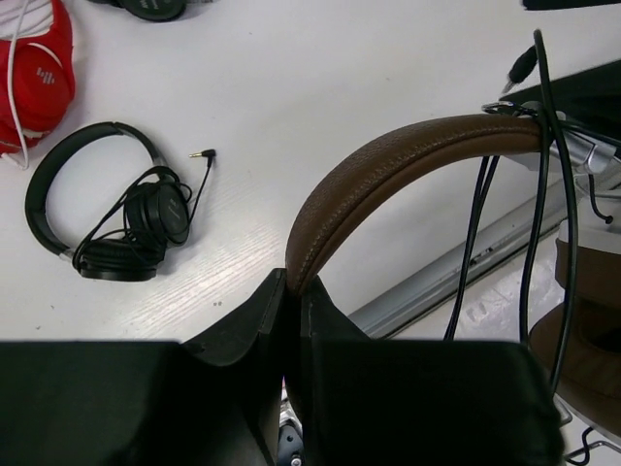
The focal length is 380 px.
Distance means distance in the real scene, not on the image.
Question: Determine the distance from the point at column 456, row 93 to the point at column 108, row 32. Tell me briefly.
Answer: Roughly 15.4 inches in a straight line.

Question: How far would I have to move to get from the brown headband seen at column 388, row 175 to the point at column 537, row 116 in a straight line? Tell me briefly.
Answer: Close to 2.2 inches.

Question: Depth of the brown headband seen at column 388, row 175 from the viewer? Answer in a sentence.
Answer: The depth is 4.4 inches.

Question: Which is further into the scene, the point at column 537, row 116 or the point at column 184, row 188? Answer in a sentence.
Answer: The point at column 184, row 188 is further.

